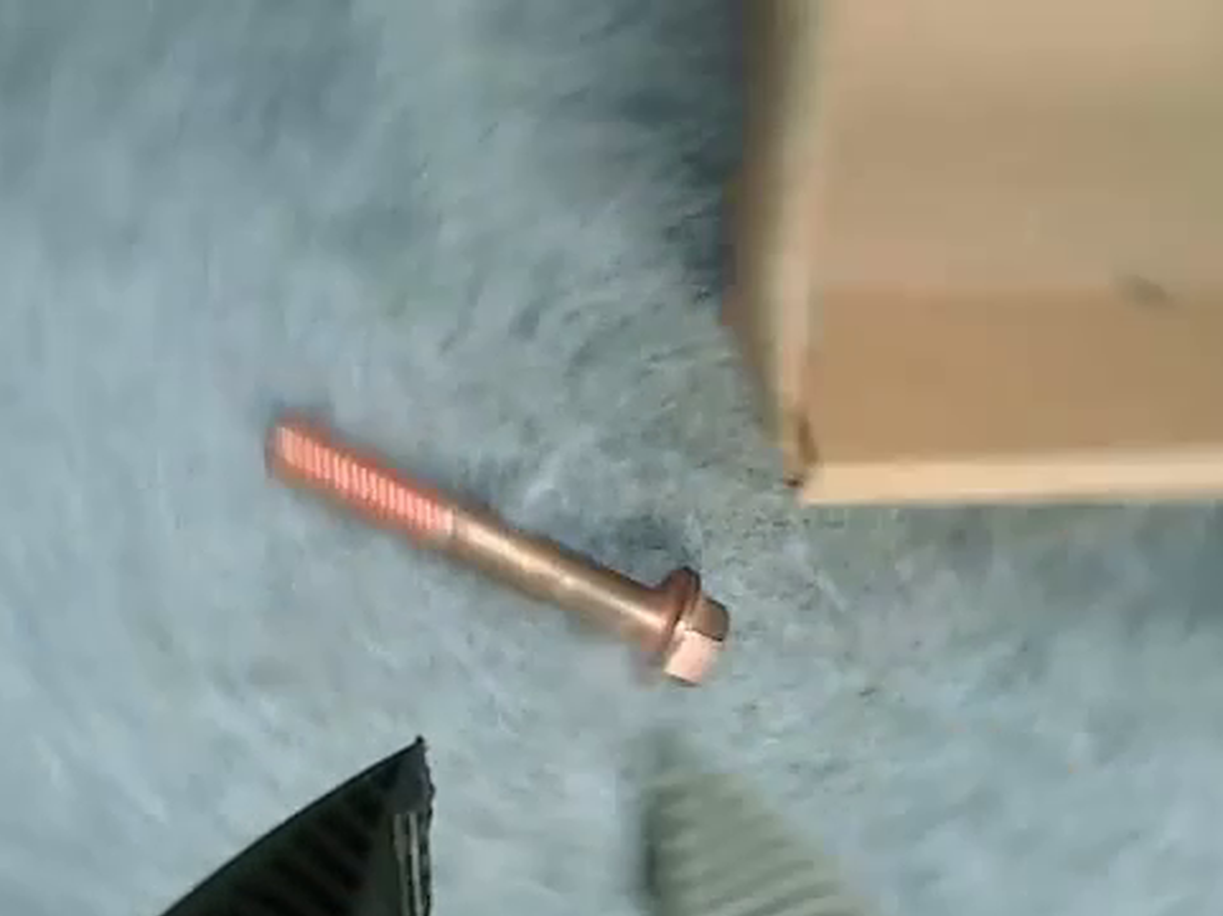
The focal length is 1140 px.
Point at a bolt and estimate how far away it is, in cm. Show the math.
Position in the image: (486, 543)
Opposite edges: (279, 420), (723, 647)
Size in pixels = sqrt((723 - 279)^2 + (647 - 420)^2) = 499 px
True size ≈ 8.0 cm
Distance = focal length * true size / size in pixels = 1140 * 8.0 / 499 = 18.3 cm
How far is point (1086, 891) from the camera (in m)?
0.213
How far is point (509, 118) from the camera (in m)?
0.150
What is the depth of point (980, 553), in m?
0.178
